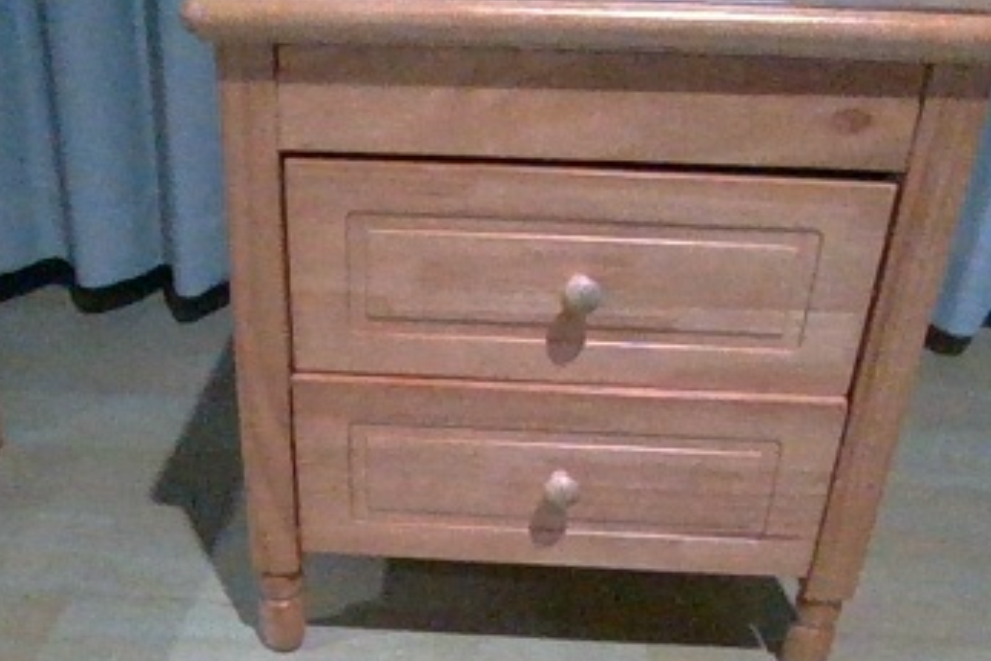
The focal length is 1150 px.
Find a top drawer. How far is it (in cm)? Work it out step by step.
Location: (475, 102)
Opposite edges: (281, 97), (915, 119)
Size in pixels = sqrt((915 - 281)**2 + (119 - 97)**2) = 634 px
Physical size ~ 36.6 cm
Depth = focal length * physical size / size in pixels = 1150 * 36.6 / 634 = 66.4 cm
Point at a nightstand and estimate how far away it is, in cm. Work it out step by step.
Location: (590, 231)
Opposite edges: (235, 278), (929, 312)
Size in pixels = sqrt((929 - 235)**2 + (312 - 278)**2) = 695 px
Physical size ~ 43.2 cm
Depth = focal length * physical size / size in pixels = 1150 * 43.2 / 695 = 71.5 cm
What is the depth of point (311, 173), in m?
0.69
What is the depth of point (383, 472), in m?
0.78
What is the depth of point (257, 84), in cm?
65.9
